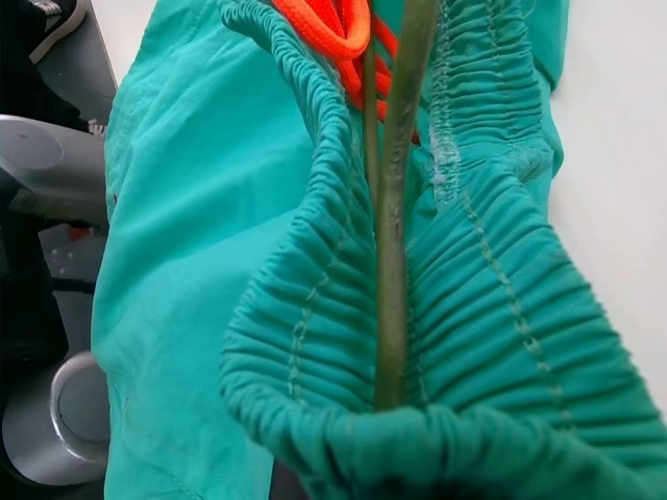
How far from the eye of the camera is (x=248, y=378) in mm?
65

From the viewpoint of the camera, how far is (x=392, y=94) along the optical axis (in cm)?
9.2

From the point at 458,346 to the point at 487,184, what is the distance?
0.112 ft

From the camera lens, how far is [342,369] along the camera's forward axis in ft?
0.238

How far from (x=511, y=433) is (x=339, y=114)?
2.62 inches

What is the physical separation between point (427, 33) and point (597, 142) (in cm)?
16.1

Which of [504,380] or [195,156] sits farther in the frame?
[195,156]

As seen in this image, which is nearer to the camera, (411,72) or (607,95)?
(411,72)

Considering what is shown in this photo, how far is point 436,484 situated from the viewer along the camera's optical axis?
55 mm

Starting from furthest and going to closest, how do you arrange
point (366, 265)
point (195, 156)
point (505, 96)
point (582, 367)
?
point (195, 156) > point (505, 96) > point (366, 265) > point (582, 367)

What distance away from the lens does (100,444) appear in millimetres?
287

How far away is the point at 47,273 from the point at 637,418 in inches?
15.67

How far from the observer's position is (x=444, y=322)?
0.077 m

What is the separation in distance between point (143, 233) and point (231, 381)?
11.1 centimetres

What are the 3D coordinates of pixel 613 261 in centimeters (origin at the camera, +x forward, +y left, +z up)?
(18.7, -13.0, -0.5)

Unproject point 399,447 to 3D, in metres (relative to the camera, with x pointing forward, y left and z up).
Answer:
(0.053, -0.009, -0.025)

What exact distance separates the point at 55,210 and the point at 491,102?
364 mm

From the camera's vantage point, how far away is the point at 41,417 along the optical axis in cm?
27.9

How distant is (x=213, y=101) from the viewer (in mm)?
171

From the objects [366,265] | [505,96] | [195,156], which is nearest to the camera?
[366,265]

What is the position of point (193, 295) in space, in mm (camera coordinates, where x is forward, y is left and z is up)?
(135, 44, -15)

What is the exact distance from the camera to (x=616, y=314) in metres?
0.181

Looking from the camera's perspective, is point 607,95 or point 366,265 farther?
point 607,95
